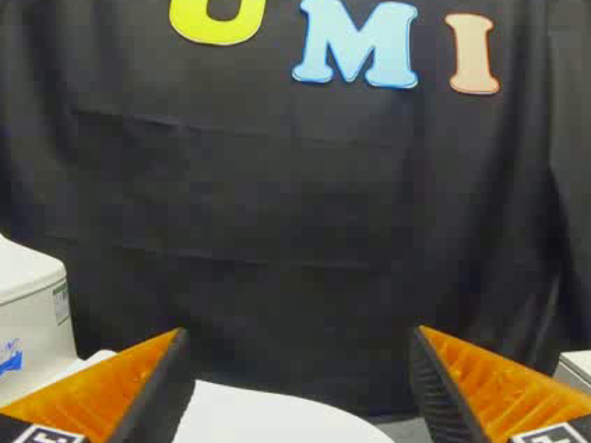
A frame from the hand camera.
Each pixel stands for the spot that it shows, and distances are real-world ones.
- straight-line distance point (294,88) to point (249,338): 0.793 m.
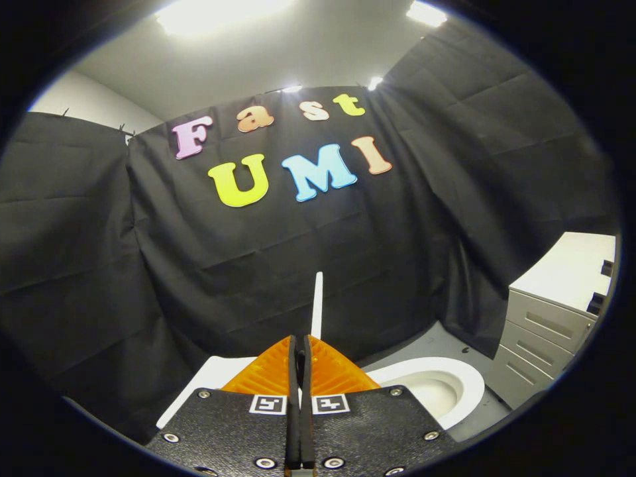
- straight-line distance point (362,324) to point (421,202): 0.876 m.
